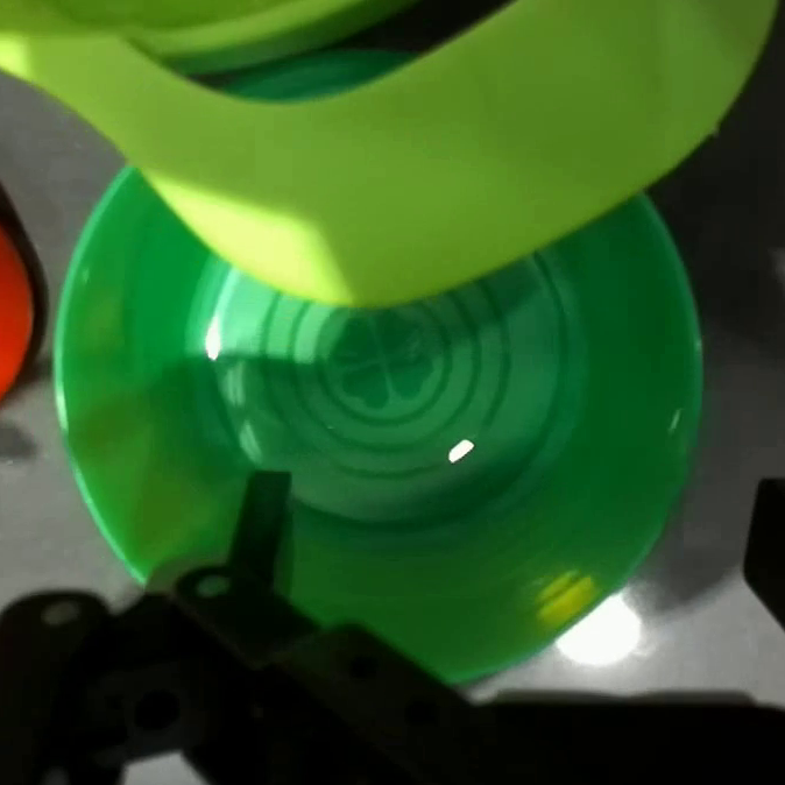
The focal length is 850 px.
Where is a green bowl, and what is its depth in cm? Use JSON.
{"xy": [473, 417], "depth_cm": 20.3}
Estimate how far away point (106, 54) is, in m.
0.112
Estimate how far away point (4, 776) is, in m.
0.081
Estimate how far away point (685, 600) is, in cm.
21.5
